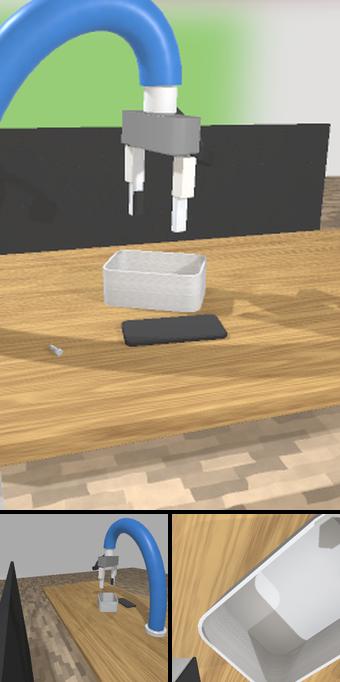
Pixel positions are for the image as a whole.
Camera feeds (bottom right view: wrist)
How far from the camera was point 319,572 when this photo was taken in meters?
0.22

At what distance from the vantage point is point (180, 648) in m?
0.30

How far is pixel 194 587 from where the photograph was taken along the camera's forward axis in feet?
0.85

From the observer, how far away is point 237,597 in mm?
248

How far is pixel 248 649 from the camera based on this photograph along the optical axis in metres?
0.24

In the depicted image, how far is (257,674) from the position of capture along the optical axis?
224 mm

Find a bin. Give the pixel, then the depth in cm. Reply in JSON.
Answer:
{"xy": [304, 605], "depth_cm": 23.5}

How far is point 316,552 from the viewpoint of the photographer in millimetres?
210
